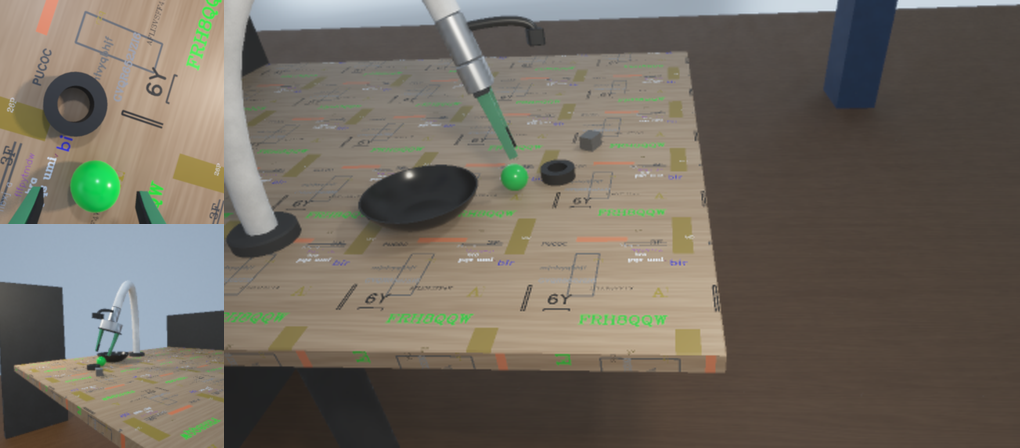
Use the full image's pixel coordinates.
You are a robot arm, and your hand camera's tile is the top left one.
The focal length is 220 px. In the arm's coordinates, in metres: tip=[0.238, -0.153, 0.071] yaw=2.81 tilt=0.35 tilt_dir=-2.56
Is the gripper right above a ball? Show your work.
Ball: at (95, 186)
Where the gripper would land: (83, 187)
Error right in the image ≈ 0.008 m
Error up in the image ≈ 0.002 m
Image right, in the arm's axes = (cos(yaw), sin(yaw)) = (cos(2.81), sin(2.81)) = (-0.946, 0.326)
Image up, in the arm's axes = (-sin(yaw), cos(yaw)) = (-0.326, -0.946)
Move = error right · image right + error up · image up = 0.008 · (-0.946, 0.326) + 0.002 · (-0.326, -0.946) = (-0.008, 0.001) m
New position = tip + move = (0.238, -0.153) + (-0.008, 0.001) = (0.230, -0.152) m
Length of the move = √((-0.008)² + 0.001²) = 0.008 m
Lined up (within 0.02 m)? 0.008 < 0.02, so yes
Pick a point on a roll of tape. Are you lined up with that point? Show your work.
Roll of tape: at (93, 95)
Where the gripper would land: (83, 187)
Error right in the image ≈ 0.009 m
Error up in the image ≈ 0.073 m
Image right, in the arm's axes = (cos(yaw), sin(yaw)) = (cos(2.81), sin(2.81)) = (-0.946, 0.326)
Image up, in the arm's axes = (-sin(yaw), cos(yaw)) = (-0.326, -0.946)
Move = error right · image right + error up · image up = 0.009 · (-0.946, 0.326) + 0.073 · (-0.326, -0.946) = (-0.032, -0.066) m
New position = tip + move = (0.238, -0.153) + (-0.032, -0.066) = (0.206, -0.219) m
Length of the move = √((-0.032)² + (-0.066)²) = 0.073 m
Lined up (within 0.02 m)? 0.073 ≥ 0.02, so no
